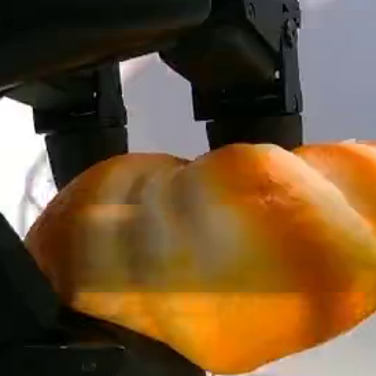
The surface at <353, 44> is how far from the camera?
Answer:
17.1 inches.
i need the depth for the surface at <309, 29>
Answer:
17.0 inches.
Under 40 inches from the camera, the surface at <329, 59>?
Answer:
Yes.
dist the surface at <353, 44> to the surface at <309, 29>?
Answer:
1.5 inches.
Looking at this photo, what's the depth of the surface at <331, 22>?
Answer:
16.8 inches.
